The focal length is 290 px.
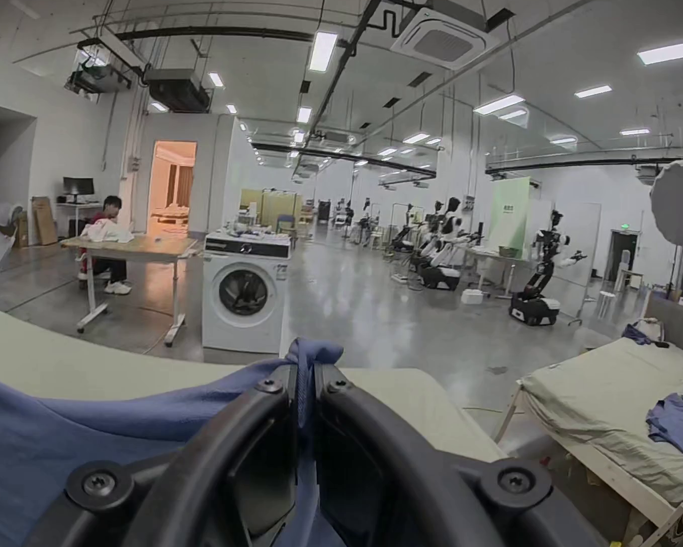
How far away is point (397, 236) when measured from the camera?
304.52 inches

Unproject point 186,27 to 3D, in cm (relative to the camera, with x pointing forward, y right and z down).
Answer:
(280.3, -231.8, -374.2)

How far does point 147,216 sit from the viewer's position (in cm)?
579.7

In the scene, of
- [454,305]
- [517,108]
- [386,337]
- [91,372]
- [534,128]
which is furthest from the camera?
[534,128]

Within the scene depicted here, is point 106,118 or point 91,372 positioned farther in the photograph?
point 106,118

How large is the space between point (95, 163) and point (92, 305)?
522.0 cm

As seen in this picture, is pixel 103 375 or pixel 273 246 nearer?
pixel 103 375

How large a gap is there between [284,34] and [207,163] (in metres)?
3.693

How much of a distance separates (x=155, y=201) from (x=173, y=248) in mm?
5793

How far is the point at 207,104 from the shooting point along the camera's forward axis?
550.8 cm

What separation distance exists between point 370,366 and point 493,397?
0.964 meters

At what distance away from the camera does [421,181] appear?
7901 mm

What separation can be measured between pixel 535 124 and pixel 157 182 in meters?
11.698

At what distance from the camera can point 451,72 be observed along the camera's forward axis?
19.275ft

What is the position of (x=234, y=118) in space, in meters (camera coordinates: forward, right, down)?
(5.747, -2.493, -3.655)

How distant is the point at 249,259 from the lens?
1851 mm

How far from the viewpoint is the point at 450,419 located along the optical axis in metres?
0.773

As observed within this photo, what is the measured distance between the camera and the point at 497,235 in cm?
493.6

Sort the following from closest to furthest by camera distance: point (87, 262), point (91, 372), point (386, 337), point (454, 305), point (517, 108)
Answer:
point (91, 372) → point (87, 262) → point (386, 337) → point (454, 305) → point (517, 108)

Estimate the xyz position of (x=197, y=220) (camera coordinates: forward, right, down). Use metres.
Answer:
(6.137, -3.424, -1.214)

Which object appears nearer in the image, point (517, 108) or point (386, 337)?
point (386, 337)

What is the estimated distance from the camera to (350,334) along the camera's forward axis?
2660 mm

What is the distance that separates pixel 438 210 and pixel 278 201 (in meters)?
3.944
